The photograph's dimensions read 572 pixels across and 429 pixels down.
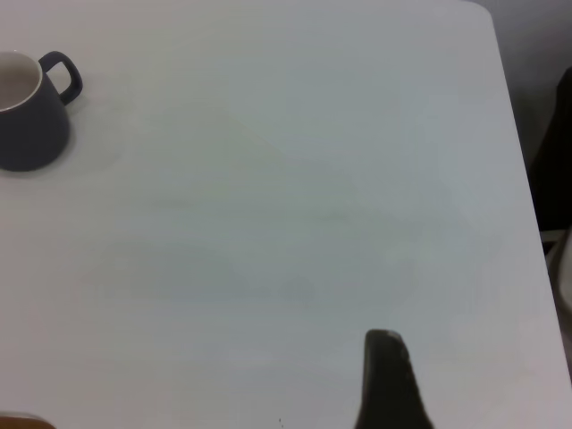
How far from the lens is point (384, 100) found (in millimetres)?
605

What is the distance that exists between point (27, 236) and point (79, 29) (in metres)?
0.272

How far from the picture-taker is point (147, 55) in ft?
2.045

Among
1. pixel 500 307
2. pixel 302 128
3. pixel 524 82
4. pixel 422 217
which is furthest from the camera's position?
pixel 524 82

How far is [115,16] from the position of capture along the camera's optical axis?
2.137 ft

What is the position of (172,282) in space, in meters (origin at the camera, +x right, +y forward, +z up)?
(-0.097, 0.487, -0.057)

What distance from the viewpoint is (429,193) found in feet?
1.791

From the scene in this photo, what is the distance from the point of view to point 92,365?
17.67 inches

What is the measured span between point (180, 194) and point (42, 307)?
160 mm

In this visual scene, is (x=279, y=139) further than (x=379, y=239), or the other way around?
(x=279, y=139)

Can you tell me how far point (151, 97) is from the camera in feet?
1.945

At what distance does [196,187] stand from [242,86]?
141mm

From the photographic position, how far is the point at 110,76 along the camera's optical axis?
605 millimetres

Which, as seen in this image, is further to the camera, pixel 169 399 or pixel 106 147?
pixel 106 147

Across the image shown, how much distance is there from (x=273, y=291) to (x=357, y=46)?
327mm

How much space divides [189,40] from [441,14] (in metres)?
0.311

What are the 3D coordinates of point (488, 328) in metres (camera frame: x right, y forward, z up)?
(0.181, 0.479, -0.096)

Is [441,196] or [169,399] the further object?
[441,196]

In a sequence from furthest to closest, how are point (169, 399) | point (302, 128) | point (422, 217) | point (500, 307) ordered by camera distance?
point (302, 128)
point (422, 217)
point (500, 307)
point (169, 399)

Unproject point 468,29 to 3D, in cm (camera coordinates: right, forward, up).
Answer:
(22.8, 66.7, 23.0)

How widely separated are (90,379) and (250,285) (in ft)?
0.498

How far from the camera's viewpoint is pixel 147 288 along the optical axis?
484 mm

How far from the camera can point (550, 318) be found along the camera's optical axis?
1.595 feet
